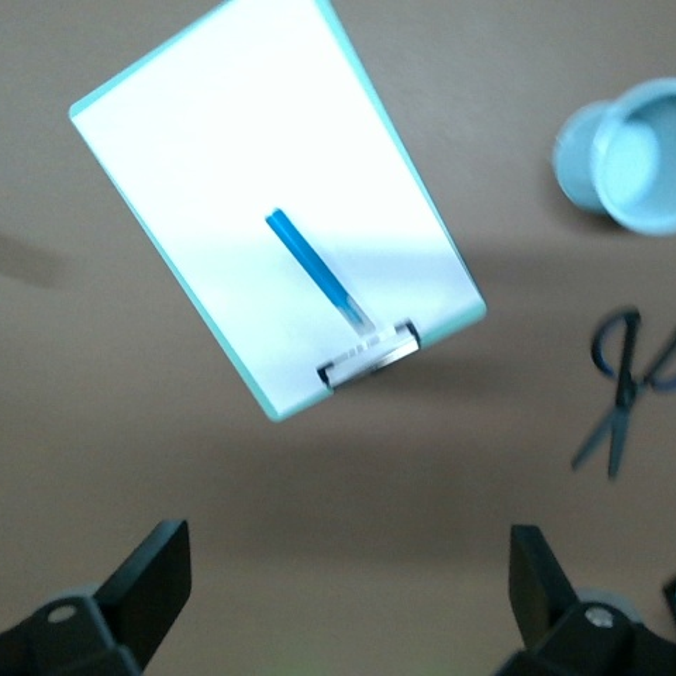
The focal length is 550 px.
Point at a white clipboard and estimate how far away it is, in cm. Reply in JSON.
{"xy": [218, 142], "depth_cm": 43.6}
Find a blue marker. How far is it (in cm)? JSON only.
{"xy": [316, 269], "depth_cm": 45.0}
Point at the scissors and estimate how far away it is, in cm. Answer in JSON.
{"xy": [630, 383], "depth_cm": 48.8}
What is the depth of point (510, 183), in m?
0.443
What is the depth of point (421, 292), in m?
0.468
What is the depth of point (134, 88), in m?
0.426
